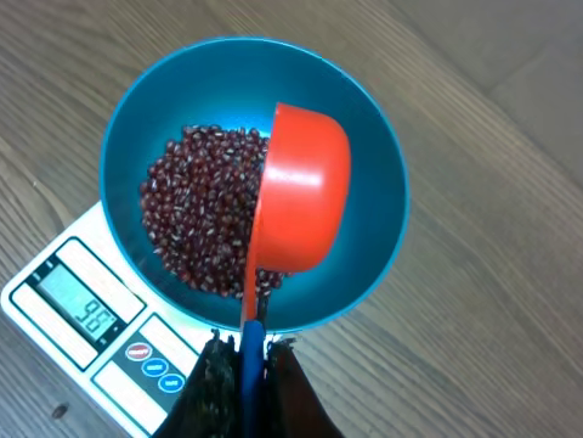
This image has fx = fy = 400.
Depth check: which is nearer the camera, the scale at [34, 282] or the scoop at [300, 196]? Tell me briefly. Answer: The scoop, it seems.
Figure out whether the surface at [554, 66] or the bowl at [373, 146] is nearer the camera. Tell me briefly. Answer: The bowl at [373, 146], I think.
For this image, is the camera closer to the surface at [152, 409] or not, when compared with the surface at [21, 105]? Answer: Yep
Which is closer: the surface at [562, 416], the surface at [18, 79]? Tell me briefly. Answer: Should be the surface at [18, 79].
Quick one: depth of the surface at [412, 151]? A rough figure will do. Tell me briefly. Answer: Estimated at 372 millimeters.
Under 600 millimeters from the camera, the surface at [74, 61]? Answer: Yep
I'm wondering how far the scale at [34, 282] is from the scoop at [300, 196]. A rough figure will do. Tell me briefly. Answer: Estimated: 202 millimeters.
